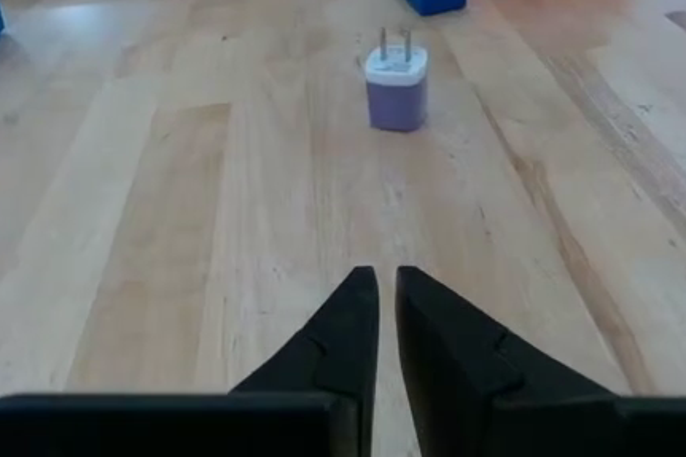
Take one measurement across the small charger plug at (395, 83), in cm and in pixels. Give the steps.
Physical span ≈ 4.3 cm
Edge pixels: (394, 129), (396, 45)
Span in pixels = √((396 − 394)² + (129 − 45)²) = 84 px
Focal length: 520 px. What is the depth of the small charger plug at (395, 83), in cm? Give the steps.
Depth = focal length × physical span / span in pixels = 520 × 4.3 / 84 = 26.6 cm
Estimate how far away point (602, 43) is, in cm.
31.2
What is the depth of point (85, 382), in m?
0.18
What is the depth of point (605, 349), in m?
0.17
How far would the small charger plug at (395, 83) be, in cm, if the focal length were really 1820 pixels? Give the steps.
Depth = focal length × physical span / span in pixels = 1820 × 4.3 / 84 = 93.2 cm
